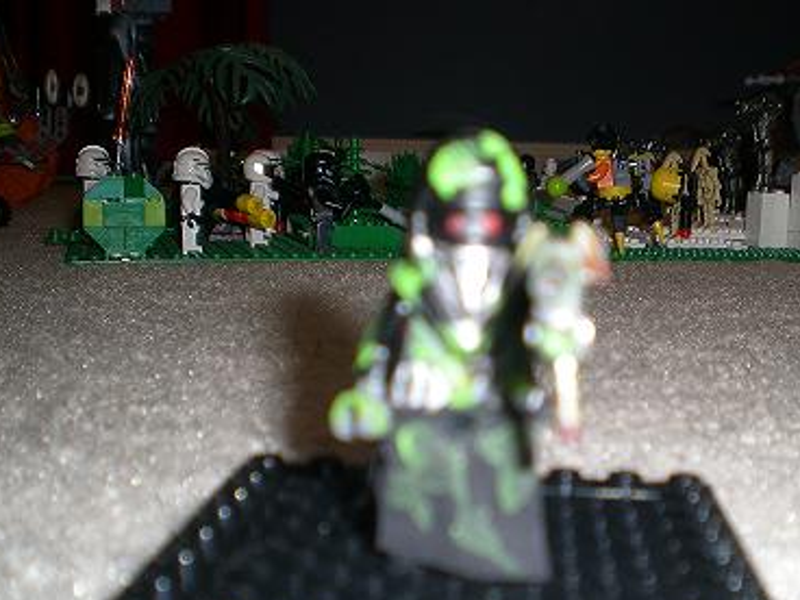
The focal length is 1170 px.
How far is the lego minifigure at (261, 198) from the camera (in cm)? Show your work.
Endpoints: (260, 149), (255, 247)
Actual size ≈ 4.4 cm
Size in the image = √((260 - 255)² + (247 - 149)²) = 98 px
Distance = focal length · actual size / size in the image = 1170 · 4.4 / 98 = 52.5 cm
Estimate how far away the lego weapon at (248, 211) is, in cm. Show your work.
Endpoints: (213, 212), (276, 225)
Actual size ≈ 2.7 cm
Size in the image = √((276 - 213)² + (225 - 212)²) = 64 px
Distance = focal length · actual size / size in the image = 1170 · 2.7 / 64 = 49.4 cm
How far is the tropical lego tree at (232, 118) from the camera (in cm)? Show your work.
Endpoints: (135, 123), (313, 86)
Actual size ≈ 8.8 cm
Size in the image = √((313 - 135)² + (123 - 86)²) = 182 px
Distance = focal length · actual size / size in the image = 1170 · 8.8 / 182 = 56.6 cm
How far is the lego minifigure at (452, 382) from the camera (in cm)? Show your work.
Endpoints: (506, 138), (418, 564)
Actual size ≈ 4.7 cm
Size in the image = √((506 - 418)² + (564 - 138)²) = 435 px
Distance = focal length · actual size / size in the image = 1170 · 4.7 / 435 = 12.6 cm
